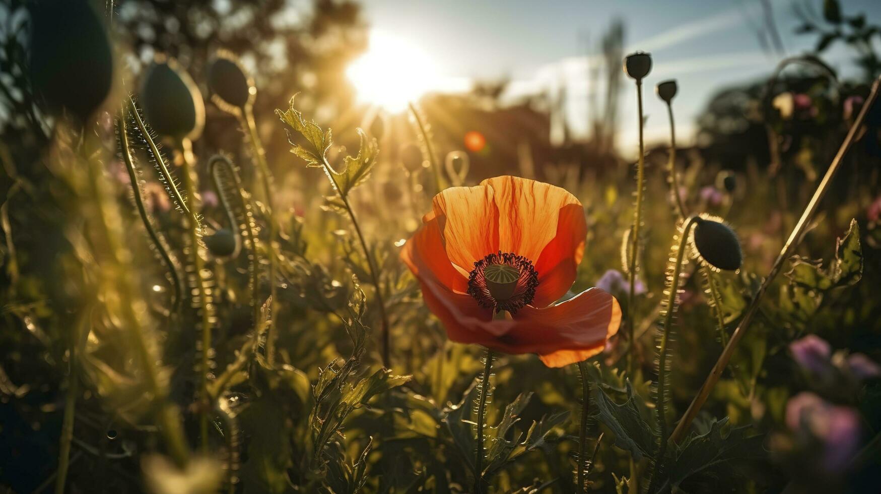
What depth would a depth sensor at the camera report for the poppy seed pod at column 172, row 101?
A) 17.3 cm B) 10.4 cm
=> A)
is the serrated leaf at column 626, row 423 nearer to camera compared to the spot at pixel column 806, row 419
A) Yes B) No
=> B)
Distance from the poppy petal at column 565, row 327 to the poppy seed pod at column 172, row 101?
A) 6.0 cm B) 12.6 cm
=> B)
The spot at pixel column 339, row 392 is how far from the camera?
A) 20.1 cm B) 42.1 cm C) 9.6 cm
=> A)
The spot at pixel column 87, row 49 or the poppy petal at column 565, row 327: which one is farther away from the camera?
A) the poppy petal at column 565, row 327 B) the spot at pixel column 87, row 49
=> A)
